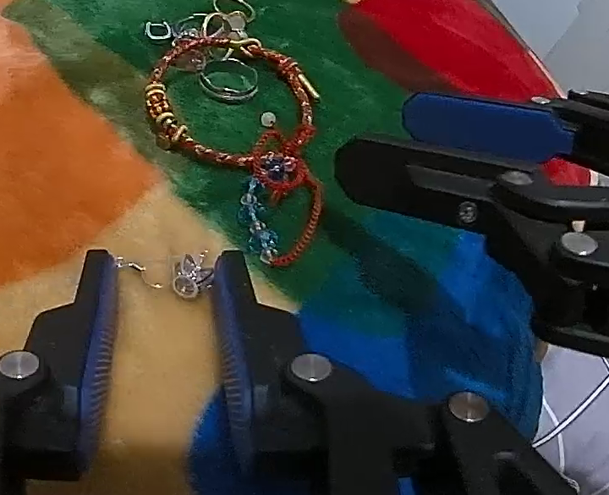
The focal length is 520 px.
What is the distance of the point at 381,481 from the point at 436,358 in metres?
0.091

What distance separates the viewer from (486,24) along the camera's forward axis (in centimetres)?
28.3

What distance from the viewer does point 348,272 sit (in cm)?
15.1

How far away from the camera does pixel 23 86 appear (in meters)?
0.123

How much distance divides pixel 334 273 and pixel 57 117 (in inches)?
3.53

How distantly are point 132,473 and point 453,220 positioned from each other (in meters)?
0.087

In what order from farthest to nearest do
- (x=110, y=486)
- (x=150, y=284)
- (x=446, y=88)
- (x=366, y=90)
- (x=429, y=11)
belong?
(x=429, y=11) > (x=446, y=88) > (x=366, y=90) > (x=150, y=284) > (x=110, y=486)

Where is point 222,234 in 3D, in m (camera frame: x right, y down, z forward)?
(-0.022, -0.003, 0.139)

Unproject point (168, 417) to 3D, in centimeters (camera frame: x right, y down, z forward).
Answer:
(-2.7, 3.7, 10.5)

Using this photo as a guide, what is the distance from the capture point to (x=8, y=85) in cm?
11.9

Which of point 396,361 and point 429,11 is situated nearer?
point 396,361

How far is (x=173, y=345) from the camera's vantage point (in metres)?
0.115

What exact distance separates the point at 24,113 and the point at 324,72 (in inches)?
4.77

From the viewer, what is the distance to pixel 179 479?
10.0cm

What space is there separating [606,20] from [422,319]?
85.6 cm

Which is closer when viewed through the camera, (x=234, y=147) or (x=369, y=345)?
(x=369, y=345)

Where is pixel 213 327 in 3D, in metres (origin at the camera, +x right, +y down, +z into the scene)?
(-0.021, 0.019, 0.121)

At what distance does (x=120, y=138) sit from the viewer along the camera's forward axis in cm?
14.0

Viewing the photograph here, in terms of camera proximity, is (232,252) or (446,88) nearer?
(232,252)

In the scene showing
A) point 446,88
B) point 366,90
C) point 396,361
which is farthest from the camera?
point 446,88

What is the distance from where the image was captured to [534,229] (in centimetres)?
9.8

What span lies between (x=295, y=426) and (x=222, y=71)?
0.142 m

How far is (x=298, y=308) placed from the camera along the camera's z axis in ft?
0.446
